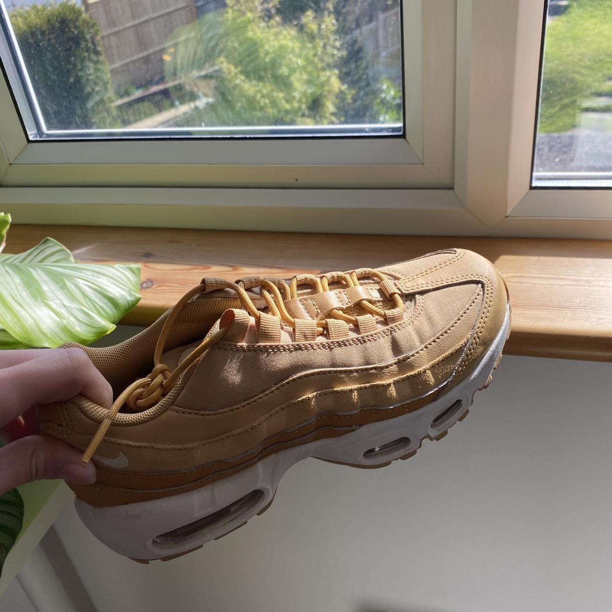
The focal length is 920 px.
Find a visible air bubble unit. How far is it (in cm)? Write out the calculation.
Pixel: (210, 520)
Edges: (158, 545), (264, 495)
Apparent size = √((264 - 158)² + (545 - 495)²) = 117 px
Real size ≈ 6.6 cm
Distance from the camera = focal length × real size / apparent size = 920 × 6.6 / 117 = 51.9 cm
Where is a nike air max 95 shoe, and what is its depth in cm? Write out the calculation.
Pixel: (277, 392)
Edges: (75, 487), (505, 293)
Apparent size = √((505 - 75)² + (487 - 293)²) = 472 px
Real size ≈ 26.1 cm
Distance from the camera = focal length × real size / apparent size = 920 × 26.1 / 472 = 50.9 cm
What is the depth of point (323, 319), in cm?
52.3
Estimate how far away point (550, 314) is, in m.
0.559
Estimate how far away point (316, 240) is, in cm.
68.5
